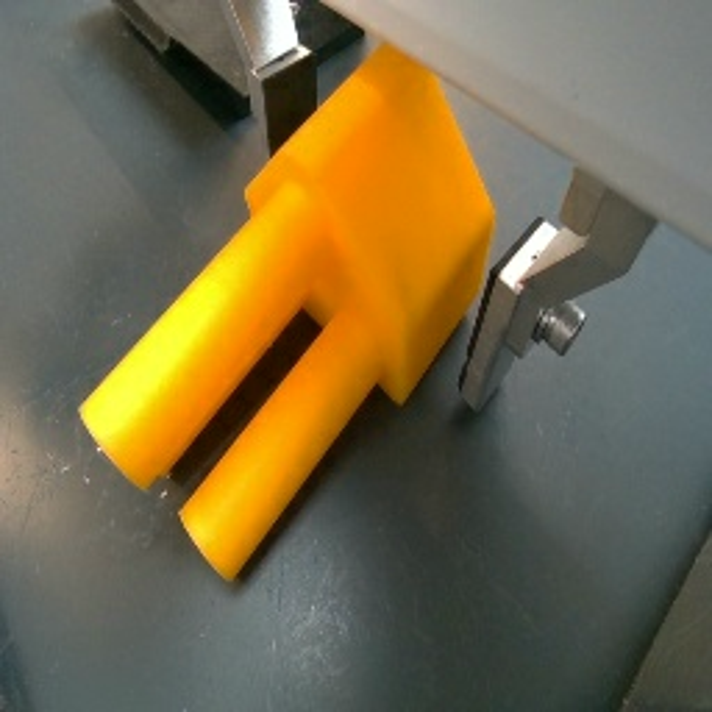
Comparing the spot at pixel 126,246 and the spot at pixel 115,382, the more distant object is the spot at pixel 126,246.
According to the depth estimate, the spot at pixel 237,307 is 9.6 centimetres from the camera.
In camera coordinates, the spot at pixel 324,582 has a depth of 11.6 centimetres.
